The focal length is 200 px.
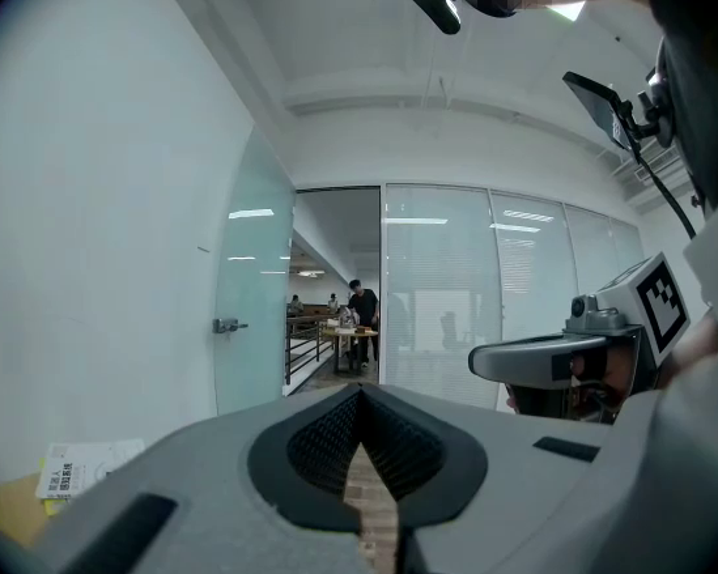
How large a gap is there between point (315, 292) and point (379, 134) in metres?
2.979

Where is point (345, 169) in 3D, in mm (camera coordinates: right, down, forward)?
(-134, -1217, 1853)

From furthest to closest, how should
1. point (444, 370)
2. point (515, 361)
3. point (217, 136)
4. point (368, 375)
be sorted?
1. point (368, 375)
2. point (444, 370)
3. point (217, 136)
4. point (515, 361)

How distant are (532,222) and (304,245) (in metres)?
3.057

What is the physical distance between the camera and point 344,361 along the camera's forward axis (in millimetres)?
3727

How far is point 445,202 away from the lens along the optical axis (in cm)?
174.4

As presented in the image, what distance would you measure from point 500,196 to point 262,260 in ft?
7.700

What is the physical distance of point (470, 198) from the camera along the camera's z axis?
172.6cm

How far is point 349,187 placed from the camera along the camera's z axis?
1849 mm

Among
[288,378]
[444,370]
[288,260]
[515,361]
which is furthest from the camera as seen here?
[288,378]

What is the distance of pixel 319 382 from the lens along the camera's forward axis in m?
2.752

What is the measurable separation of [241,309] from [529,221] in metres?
2.718

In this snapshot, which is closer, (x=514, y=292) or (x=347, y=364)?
(x=514, y=292)

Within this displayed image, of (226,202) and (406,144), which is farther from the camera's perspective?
(406,144)

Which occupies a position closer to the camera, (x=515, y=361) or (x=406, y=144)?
(x=515, y=361)

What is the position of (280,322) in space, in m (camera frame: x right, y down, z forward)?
(-0.694, 0.314, 1.662)

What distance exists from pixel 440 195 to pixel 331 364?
331.6 cm

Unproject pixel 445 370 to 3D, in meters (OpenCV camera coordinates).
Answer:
(0.746, 0.726, 1.551)

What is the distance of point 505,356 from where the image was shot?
121mm

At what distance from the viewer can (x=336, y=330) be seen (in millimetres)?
3090

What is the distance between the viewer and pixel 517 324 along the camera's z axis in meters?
1.541

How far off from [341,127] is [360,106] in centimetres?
41.5

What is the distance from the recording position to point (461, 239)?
1.690 m
